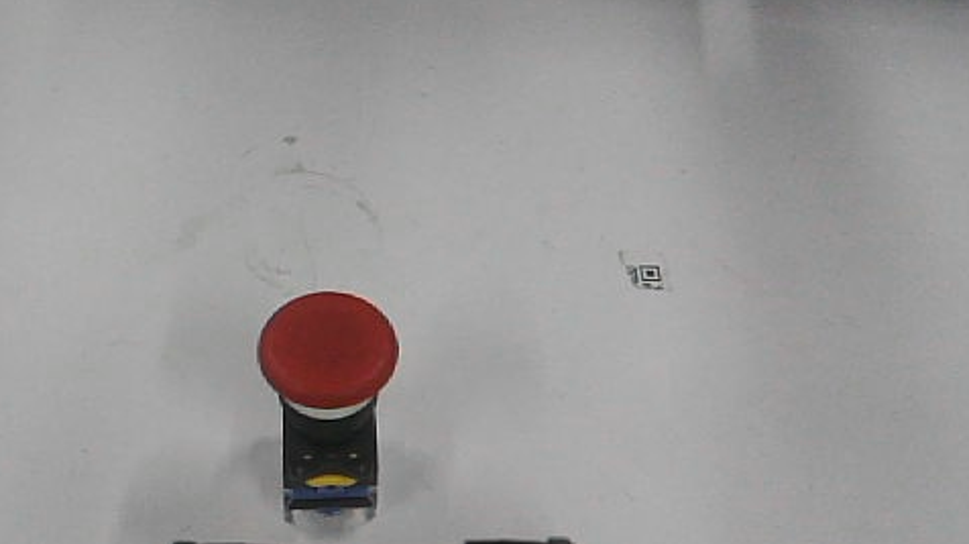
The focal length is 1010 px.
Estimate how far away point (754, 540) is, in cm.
33.2
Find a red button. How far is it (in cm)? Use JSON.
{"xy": [328, 349], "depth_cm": 27.2}
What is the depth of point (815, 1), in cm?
49.9
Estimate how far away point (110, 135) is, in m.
0.417
